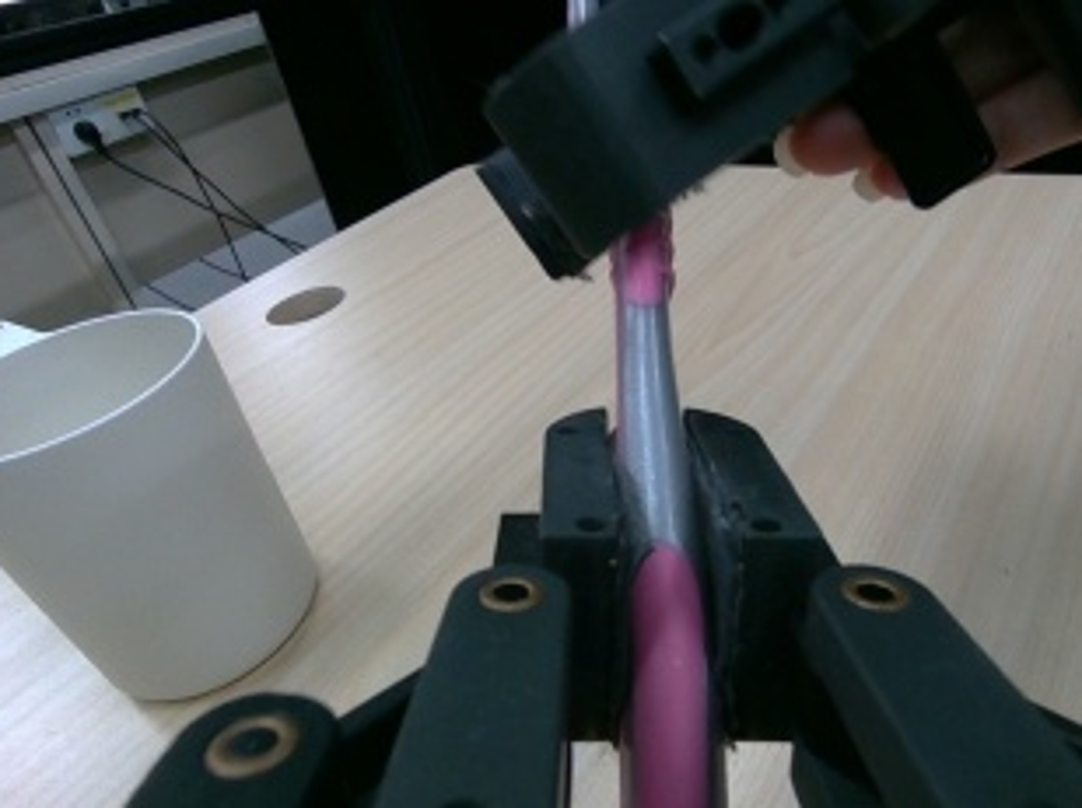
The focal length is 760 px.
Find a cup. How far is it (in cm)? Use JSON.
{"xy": [82, 449], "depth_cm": 17.4}
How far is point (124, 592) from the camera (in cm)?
19.7
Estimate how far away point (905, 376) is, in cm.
29.5
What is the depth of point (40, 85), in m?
1.042
